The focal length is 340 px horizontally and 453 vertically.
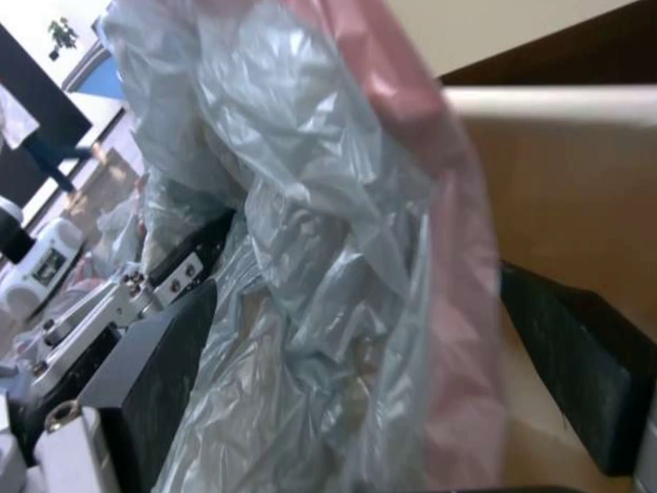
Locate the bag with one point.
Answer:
[307, 273]

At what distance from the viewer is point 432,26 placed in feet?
1.058

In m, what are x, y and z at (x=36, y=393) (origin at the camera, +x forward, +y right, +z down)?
(0.146, -0.125, 0.047)

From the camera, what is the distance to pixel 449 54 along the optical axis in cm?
33.2

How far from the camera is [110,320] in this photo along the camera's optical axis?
170mm

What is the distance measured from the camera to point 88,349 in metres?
0.162

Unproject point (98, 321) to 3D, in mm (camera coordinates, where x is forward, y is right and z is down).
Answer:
(167, -113, 28)

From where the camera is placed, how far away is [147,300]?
0.181 meters

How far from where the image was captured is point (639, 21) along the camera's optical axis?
0.271 meters

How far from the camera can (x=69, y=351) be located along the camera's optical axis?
156mm

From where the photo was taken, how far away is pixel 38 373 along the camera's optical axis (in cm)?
15.0
